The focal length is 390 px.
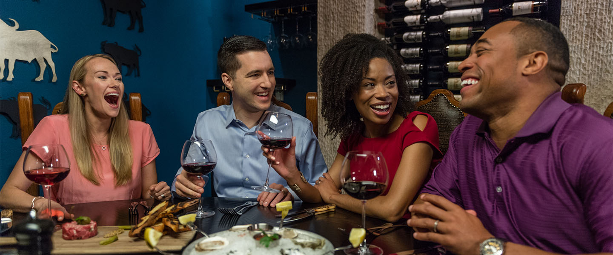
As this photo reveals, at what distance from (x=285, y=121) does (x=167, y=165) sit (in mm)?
2899

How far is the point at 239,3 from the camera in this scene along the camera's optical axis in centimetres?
446

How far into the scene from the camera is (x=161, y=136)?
3957 mm

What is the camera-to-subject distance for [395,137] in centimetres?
172

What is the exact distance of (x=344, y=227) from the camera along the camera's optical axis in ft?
4.04

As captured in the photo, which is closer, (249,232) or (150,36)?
(249,232)

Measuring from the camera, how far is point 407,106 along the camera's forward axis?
1.81 metres

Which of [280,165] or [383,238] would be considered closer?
[383,238]

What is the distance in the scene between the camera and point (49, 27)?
9.75 feet

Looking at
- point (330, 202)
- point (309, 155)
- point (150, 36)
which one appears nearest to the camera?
point (330, 202)

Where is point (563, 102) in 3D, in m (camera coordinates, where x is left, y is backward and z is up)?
(-0.72, -1.07, 0.07)

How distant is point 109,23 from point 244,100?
200 cm

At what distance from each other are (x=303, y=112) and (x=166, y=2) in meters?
1.82

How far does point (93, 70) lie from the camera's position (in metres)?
2.09

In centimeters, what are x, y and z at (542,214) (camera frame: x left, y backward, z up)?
(-64, -105, -24)

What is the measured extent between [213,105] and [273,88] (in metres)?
2.19

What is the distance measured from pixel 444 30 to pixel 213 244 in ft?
9.52

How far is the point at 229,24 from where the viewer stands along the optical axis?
448 centimetres

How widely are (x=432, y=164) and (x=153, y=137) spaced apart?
1.59 meters

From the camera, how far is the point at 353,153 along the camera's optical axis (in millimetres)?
1072

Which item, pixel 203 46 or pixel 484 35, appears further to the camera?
pixel 203 46

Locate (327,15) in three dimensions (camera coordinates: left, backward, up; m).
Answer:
(-0.18, -3.34, 0.97)

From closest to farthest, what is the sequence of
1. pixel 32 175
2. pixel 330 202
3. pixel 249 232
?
1. pixel 249 232
2. pixel 32 175
3. pixel 330 202
